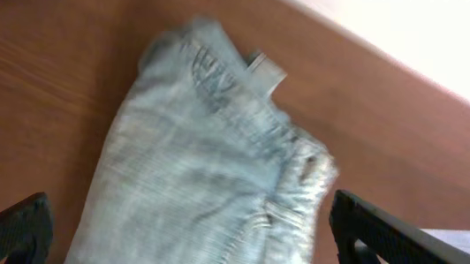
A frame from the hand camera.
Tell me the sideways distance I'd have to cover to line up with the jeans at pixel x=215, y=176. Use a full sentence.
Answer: To line the gripper up with the jeans, it needs to move 0.019 meters right.
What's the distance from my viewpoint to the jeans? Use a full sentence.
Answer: The distance from the camera to the jeans is 0.246 meters.
